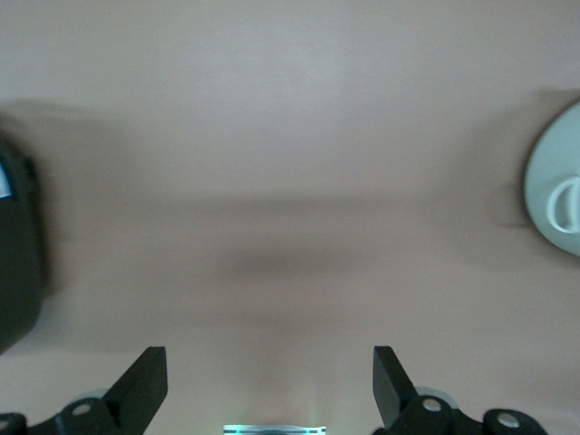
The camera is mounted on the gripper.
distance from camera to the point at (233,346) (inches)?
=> 24.2 in
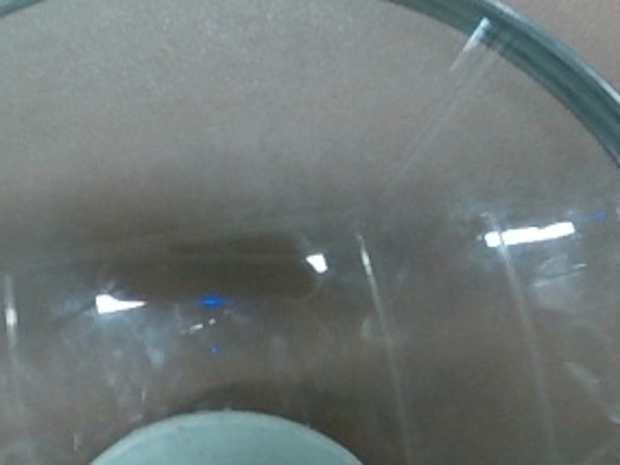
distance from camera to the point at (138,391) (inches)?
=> 7.1 in
